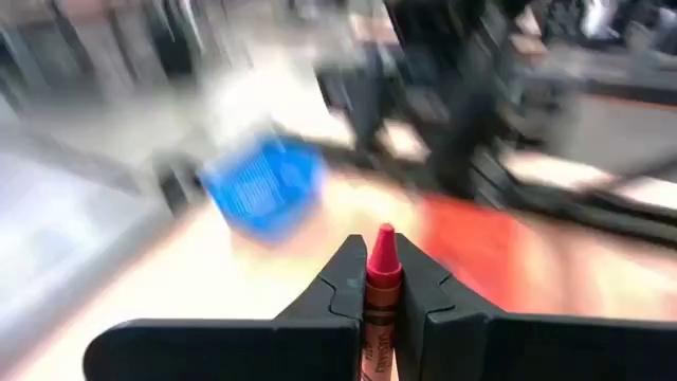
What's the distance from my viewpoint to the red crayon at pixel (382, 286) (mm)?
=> 78mm.
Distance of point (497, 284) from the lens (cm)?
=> 41cm.
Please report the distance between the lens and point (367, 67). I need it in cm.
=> 26cm.
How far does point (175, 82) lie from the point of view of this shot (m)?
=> 3.18m.
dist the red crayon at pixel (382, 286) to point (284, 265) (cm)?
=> 39cm.
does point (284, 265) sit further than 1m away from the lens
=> No.
